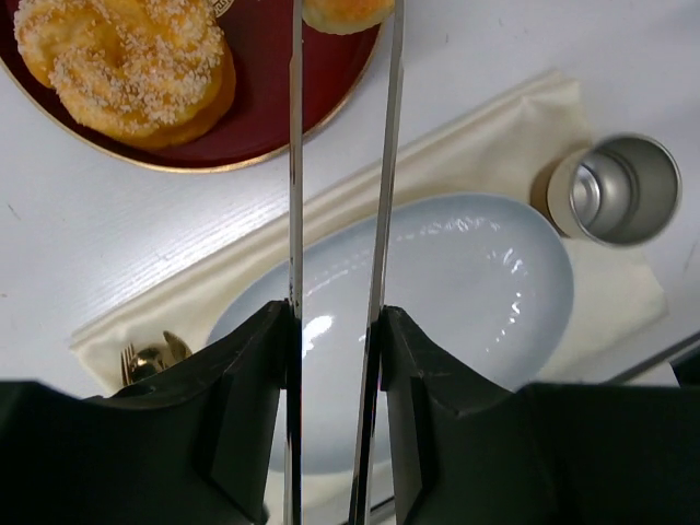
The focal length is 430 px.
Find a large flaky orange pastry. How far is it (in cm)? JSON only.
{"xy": [336, 16], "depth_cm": 20.1}
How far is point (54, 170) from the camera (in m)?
0.34
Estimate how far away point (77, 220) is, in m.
0.34
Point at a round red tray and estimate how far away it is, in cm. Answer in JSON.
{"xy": [252, 133], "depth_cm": 34.1}
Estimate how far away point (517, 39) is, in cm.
35.2
